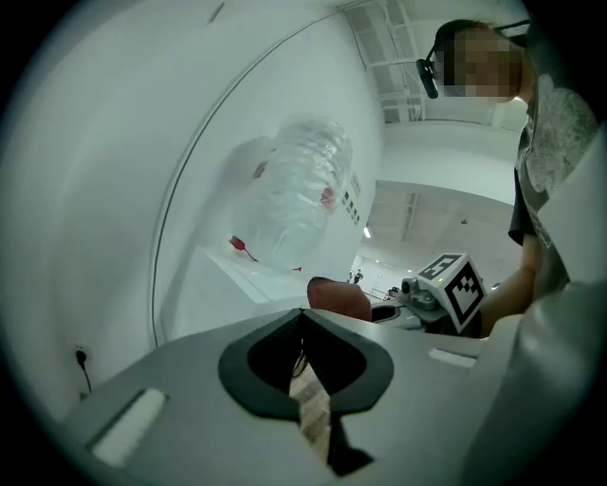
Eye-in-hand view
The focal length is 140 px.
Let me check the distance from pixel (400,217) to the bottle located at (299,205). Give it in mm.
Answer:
around 5039 mm
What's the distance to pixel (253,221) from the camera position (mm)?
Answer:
around 297 mm
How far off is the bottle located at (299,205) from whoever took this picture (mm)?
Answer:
around 307 mm
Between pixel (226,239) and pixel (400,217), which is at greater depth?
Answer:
pixel (400,217)
